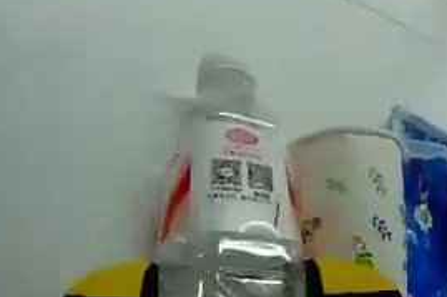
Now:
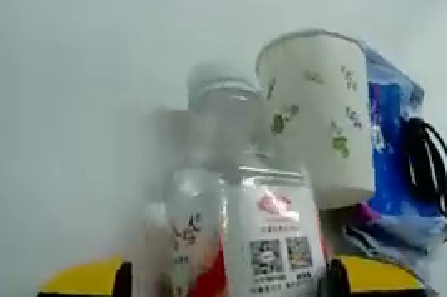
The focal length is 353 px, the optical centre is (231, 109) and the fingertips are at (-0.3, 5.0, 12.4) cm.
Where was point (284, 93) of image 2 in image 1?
[309, 202]
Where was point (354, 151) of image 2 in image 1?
[380, 264]
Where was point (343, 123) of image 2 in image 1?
[368, 237]
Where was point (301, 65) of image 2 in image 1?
[325, 172]
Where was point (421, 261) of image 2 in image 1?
out of view
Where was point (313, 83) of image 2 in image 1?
[337, 193]
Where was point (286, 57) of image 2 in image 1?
[311, 160]
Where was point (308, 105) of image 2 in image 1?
[332, 218]
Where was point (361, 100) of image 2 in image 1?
[392, 205]
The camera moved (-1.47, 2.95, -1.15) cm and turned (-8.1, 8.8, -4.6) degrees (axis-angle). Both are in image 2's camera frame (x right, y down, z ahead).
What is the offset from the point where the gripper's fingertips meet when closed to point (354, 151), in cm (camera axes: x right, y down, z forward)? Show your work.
In image 1: (380, 264)
Lens distortion: too large to triangulate
Depth by eye ~ 15.5 cm
Right of the camera ~ 5.7 cm
Down from the camera ~ 2.0 cm
From the fingertips = (right, down, depth) - fingertips = (5.7, 2.0, 15.5) - (-0.3, 5.0, 12.4) = (6.0, -3.0, 3.1) cm
Would closing now pinch that exact spot? no
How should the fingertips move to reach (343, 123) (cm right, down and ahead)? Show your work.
In image 1: (368, 237)
Lens distortion: too large to triangulate
Depth by eye ~ 15.7 cm
Right of the camera = (x - centre x) * depth / focal length = (343 - 231) * 15.7 / 353 = 5.0 cm
Down from the camera = (y - centre y) * depth / focal length = (123 - 109) * 15.7 / 353 = 0.6 cm
From the fingertips = (right, down, depth) - fingertips = (5.0, 0.6, 15.7) - (-0.3, 5.0, 12.4) = (5.3, -4.4, 3.3) cm
Would closing now pinch that exact spot? no
